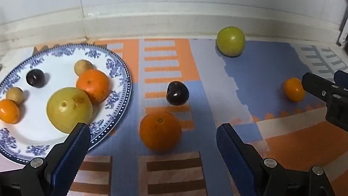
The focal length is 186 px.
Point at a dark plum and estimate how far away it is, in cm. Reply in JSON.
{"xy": [178, 93], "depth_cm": 20.8}
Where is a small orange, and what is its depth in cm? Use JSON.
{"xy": [293, 89], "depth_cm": 20.3}
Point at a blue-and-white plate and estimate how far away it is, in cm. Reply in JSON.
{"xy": [113, 112], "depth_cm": 19.7}
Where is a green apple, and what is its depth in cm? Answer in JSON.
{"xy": [230, 40], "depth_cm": 26.8}
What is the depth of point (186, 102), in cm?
22.2
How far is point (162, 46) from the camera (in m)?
0.310
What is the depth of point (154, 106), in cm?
21.9
